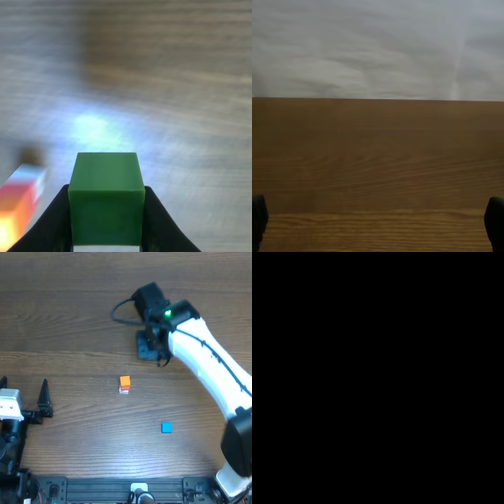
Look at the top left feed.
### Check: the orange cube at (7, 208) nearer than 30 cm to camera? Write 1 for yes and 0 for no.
1

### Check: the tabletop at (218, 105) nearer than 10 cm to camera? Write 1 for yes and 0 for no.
0

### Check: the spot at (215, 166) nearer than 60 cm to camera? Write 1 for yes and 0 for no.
1

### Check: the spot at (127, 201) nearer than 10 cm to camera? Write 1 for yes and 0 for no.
1

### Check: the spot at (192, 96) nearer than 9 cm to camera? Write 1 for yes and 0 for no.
0

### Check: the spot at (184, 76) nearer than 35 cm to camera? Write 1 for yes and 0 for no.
1

